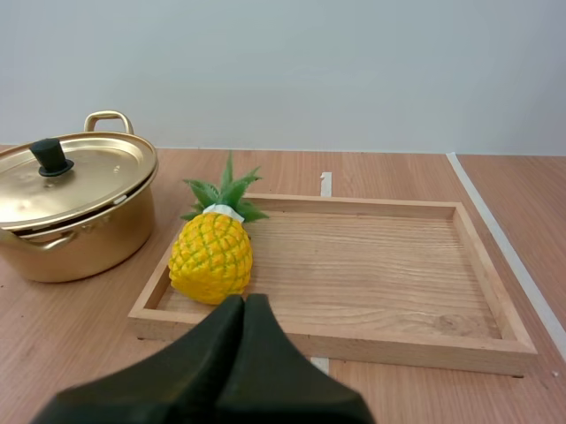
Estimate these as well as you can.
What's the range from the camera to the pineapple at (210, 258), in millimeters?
About 225 millimeters

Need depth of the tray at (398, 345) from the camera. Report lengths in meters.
About 0.215 meters

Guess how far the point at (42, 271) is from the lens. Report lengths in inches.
About 10.9 inches

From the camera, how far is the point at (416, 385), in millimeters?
About 213 millimeters

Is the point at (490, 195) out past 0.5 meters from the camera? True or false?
False

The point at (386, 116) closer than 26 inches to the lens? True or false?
True

